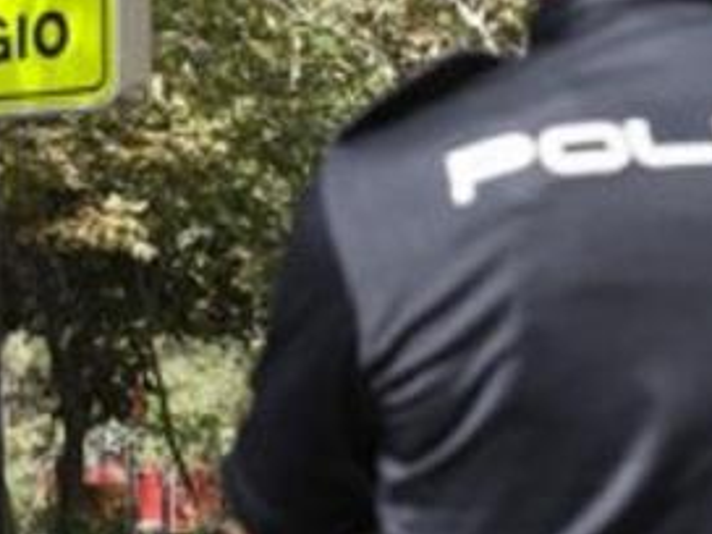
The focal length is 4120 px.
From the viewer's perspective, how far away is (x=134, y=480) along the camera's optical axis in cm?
6580

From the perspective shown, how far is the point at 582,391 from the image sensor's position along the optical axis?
290 centimetres

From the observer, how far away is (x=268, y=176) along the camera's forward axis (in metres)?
34.1

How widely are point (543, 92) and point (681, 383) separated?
0.79 feet

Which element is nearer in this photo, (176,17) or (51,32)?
(51,32)

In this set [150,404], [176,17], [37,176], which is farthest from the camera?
[150,404]

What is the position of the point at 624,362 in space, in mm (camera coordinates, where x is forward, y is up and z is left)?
(2898, -67, -187)

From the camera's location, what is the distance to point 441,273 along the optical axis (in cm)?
291

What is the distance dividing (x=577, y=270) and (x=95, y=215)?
1251 inches

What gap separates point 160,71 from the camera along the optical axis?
1097 inches

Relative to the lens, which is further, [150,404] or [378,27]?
[150,404]

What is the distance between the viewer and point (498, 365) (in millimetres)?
2902

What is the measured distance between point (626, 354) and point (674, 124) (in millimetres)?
174

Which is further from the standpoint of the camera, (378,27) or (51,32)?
(378,27)

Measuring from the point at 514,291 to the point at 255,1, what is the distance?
25.0m

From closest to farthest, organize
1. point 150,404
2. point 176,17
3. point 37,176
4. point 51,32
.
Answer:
point 51,32 < point 176,17 < point 37,176 < point 150,404

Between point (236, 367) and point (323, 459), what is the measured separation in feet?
169

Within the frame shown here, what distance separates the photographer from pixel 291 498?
302 cm

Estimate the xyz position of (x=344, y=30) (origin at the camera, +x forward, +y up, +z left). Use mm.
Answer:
(28507, 1637, 81)

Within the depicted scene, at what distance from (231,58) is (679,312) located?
25608mm

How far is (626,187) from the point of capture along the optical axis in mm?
2919

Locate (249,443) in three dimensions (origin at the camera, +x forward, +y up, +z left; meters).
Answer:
(3.02, -0.13, 0.08)

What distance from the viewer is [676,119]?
2.95 meters
